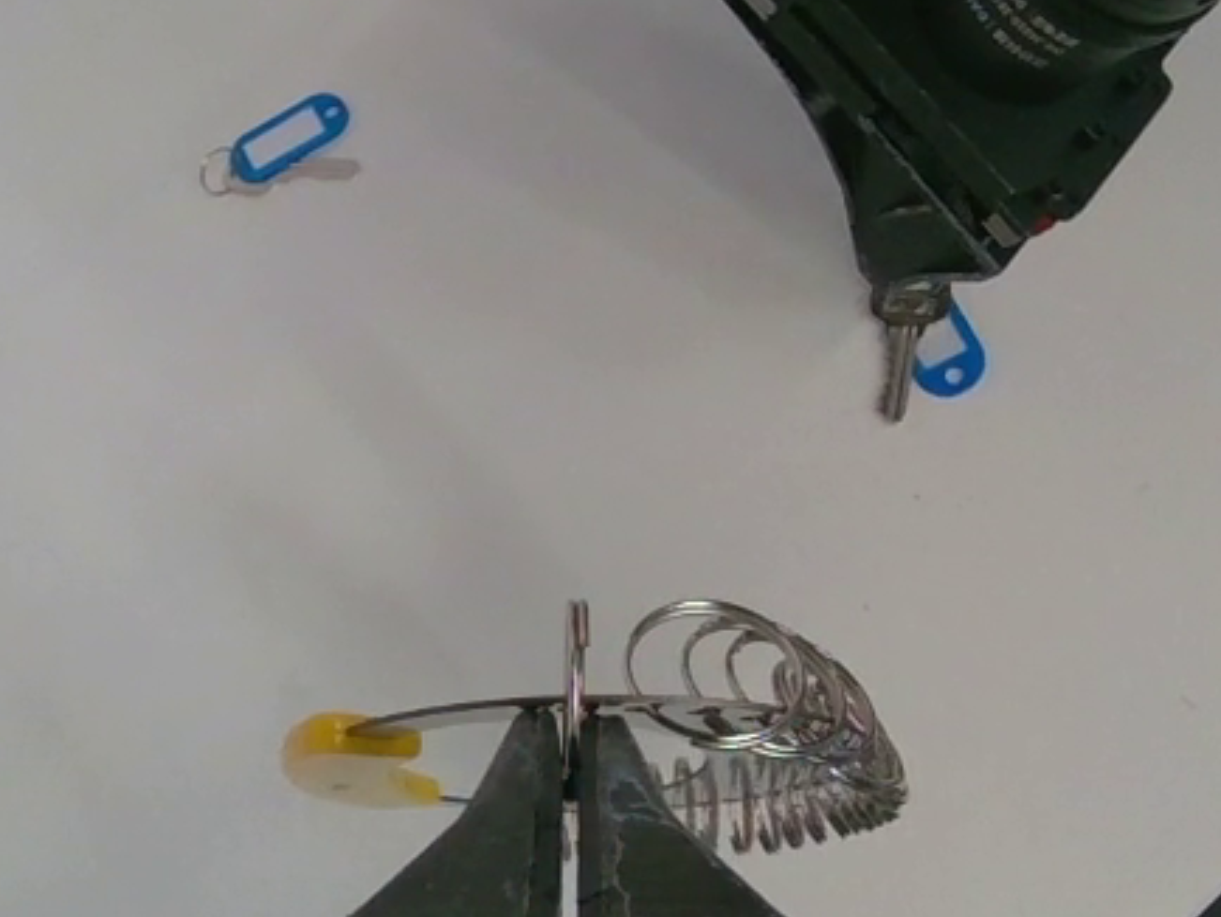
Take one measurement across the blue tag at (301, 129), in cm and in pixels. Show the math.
Physical span ~ 4.8 cm
Edges: (233, 171), (343, 105)
Apparent span = sqrt((343 - 233)**2 + (171 - 105)**2) = 128 px
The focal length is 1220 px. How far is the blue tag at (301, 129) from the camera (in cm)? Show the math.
Depth = focal length * physical span / apparent span = 1220 * 4.8 / 128 = 45.8 cm
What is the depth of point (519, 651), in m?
0.38
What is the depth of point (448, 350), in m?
0.42
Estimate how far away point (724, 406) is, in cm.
38.8
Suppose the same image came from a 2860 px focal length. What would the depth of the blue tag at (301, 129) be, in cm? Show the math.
Depth = focal length * physical span / apparent span = 2860 * 4.8 / 128 = 107.2 cm
